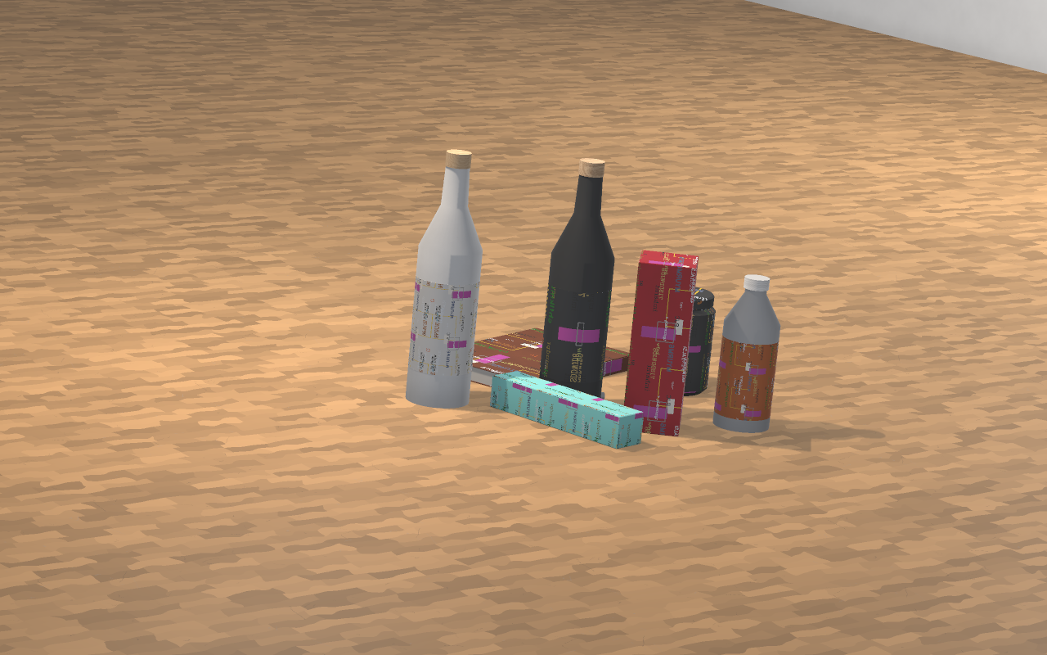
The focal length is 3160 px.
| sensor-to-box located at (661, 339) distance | 3.7 m |
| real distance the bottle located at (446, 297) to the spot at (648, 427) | 0.3 m |
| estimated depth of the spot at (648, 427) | 3.7 m |
